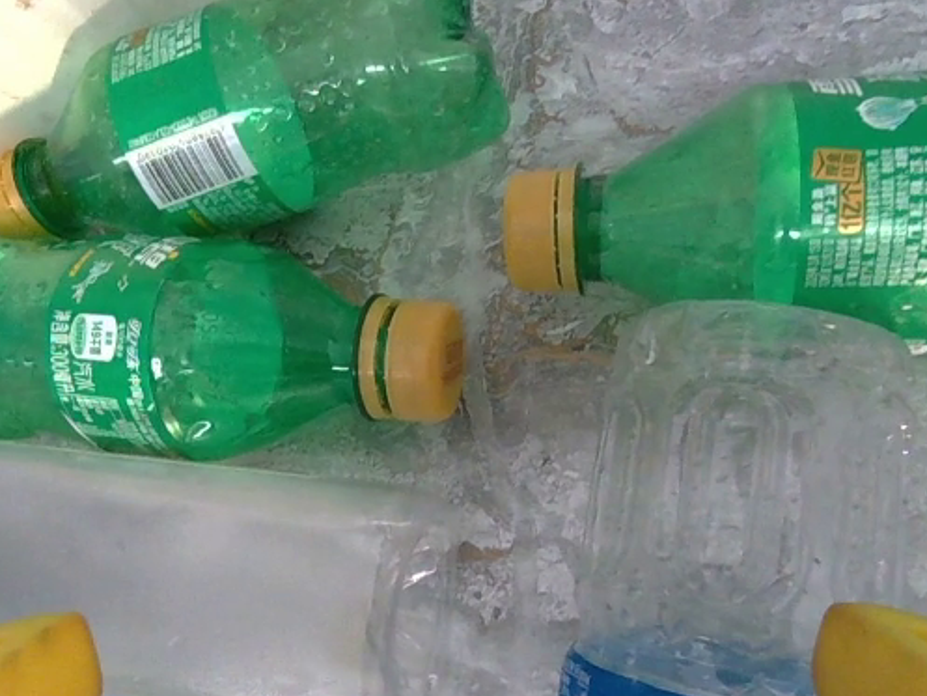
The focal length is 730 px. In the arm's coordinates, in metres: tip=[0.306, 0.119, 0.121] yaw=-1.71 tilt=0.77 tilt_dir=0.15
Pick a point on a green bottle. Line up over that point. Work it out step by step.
Green bottle: pixel (221, 118)
Spot straight below the gripper: (565, 615)
Error right in the image: about -0.073 m
Error up in the image: about 0.122 m
Image right, in the arm's axes = (cos(yaw), sin(yaw)) = (cos(-1.71), sin(-1.71)) = (-0.139, -0.990)
Image up, in the arm's axes = (-sin(yaw), cos(yaw)) = (0.990, -0.139)
Move = error right * image right + error up * image up = -0.073 * (-0.139, -0.990) + 0.122 * (0.990, -0.139) = (0.131, 0.055) m
Goal = tip + move = (0.306, 0.119) + (0.131, 0.055) = (0.437, 0.174) m
Length of the move = sqrt(0.131^2 + 0.055^2) = 0.142 m
Already lined up (within 0.02 m)? 0.142 >= 0.02, so no
